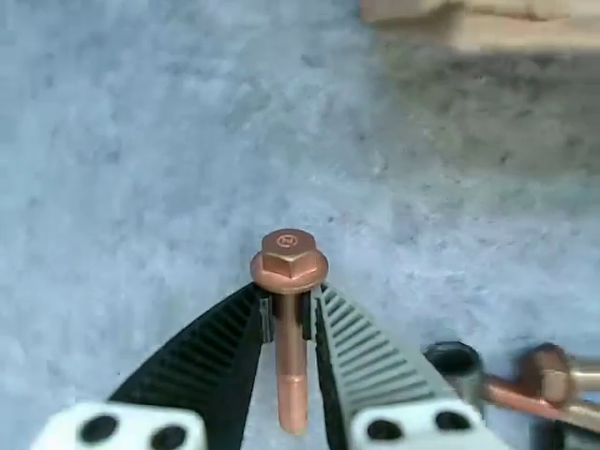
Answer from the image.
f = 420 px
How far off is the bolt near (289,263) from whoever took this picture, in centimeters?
Maybe 10.7 centimeters.

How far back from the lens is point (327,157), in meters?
About 0.115 meters.

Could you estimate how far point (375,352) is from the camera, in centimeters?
Around 9.3 centimeters.

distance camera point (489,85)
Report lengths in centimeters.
Maybe 10.7 centimeters.

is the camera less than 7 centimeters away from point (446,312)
No

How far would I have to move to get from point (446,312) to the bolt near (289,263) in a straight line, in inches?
It comes to 2.4 inches.

